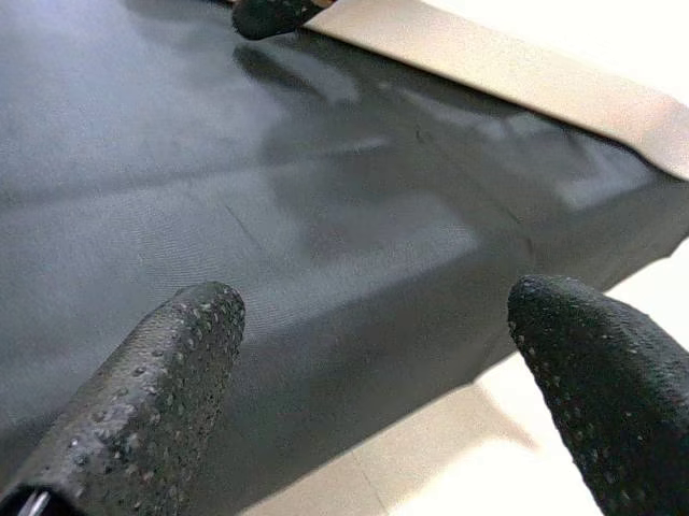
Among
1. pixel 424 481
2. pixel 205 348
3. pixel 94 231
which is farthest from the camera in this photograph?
pixel 424 481

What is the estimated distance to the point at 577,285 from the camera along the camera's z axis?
9.0cm

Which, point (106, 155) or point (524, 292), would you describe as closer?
point (524, 292)

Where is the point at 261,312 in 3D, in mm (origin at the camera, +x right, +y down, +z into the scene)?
(-30, 19, 154)

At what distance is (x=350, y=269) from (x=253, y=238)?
40 millimetres

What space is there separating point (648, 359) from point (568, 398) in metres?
0.017

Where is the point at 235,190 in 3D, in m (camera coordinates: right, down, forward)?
(-0.047, -0.028, 0.185)

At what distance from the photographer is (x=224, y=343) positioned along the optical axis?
8.6 centimetres

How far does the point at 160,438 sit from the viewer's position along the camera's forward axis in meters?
0.062

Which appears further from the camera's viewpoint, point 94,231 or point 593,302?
point 94,231

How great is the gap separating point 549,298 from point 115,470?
0.263 ft

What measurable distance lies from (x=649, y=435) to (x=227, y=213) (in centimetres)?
15.3

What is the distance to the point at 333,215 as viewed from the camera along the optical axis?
0.193 metres

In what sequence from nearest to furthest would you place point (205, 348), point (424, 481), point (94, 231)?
1. point (205, 348)
2. point (94, 231)
3. point (424, 481)

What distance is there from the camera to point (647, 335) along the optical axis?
0.070 m

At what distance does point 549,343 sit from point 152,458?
0.071 metres

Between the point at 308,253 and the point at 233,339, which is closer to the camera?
the point at 233,339

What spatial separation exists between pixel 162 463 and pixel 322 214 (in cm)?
13.9

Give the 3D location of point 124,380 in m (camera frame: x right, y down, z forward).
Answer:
(-0.032, 0.017, 0.062)

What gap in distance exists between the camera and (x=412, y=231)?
0.199m

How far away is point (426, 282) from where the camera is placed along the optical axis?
7.44 inches

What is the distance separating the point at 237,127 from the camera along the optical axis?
0.689ft

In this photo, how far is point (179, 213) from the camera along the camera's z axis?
0.170 m
